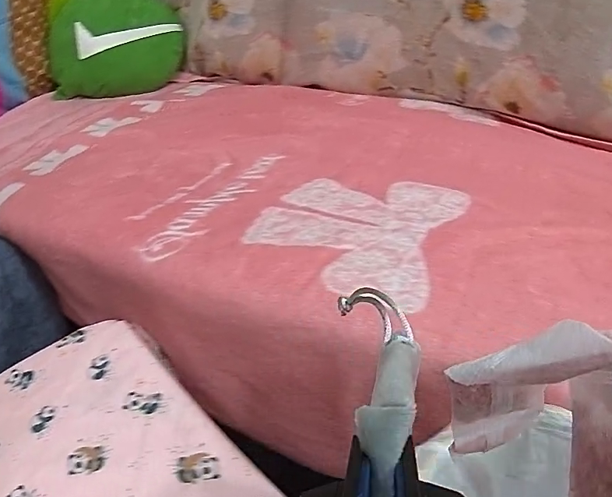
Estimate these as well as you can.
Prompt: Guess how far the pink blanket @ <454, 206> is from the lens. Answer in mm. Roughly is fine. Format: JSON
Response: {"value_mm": 593}

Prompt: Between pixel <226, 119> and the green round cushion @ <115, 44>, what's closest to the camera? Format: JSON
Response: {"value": "pixel <226, 119>"}

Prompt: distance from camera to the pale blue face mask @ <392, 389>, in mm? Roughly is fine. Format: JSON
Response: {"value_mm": 129}

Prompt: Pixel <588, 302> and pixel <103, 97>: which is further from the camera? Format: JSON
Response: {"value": "pixel <103, 97>"}

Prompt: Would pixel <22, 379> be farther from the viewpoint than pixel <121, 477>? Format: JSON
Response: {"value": true}

